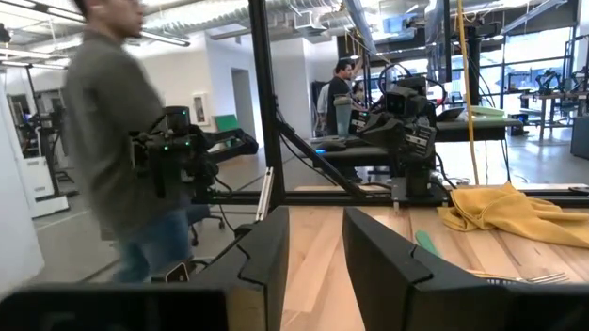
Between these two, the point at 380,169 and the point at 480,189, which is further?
the point at 380,169

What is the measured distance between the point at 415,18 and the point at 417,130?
201.36 inches

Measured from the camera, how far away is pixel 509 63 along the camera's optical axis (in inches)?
186.34

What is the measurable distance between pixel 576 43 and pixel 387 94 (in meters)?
5.800

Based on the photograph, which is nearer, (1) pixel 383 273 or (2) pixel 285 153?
(1) pixel 383 273

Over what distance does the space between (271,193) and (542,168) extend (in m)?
4.123

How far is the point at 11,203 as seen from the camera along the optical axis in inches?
86.25

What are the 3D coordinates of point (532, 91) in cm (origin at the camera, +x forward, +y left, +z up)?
(474.5, -371.8, 115.6)

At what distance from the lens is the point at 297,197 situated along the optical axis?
832 mm

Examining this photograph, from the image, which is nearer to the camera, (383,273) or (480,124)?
(383,273)

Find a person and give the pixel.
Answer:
(116,136)

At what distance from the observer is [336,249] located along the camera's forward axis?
554 mm

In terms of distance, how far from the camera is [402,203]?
73.5 centimetres

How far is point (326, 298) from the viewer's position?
0.424 metres

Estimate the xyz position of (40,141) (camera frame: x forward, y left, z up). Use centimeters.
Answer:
(339.7, 289.3, 27.3)

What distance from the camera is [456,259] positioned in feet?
1.608

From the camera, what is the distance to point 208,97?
481.5 centimetres

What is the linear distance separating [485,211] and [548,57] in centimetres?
562.2
